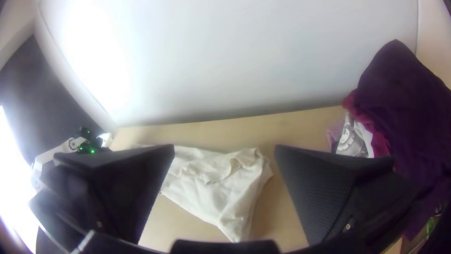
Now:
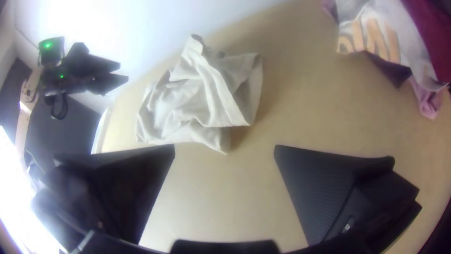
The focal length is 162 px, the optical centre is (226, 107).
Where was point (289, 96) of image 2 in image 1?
[273, 211]
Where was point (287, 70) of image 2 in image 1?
[278, 190]
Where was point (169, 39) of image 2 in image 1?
[183, 99]
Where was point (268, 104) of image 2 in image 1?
[257, 212]
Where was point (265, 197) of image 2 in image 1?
out of view
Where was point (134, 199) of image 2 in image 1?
on the gripper
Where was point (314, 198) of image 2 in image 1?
on the gripper
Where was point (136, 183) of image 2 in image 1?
on the gripper
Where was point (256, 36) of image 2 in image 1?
[263, 144]
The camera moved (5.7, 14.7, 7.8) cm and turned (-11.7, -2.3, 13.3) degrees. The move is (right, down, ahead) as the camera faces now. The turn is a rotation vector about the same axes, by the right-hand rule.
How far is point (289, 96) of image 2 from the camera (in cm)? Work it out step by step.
Match in image 1: (273, 211)
Lens distortion: too large to triangulate
Depth by eye ~ 23.5 cm
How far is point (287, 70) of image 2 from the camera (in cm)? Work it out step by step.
Match in image 1: (278, 190)
Lens distortion: too large to triangulate
Depth by eye ~ 25.6 cm
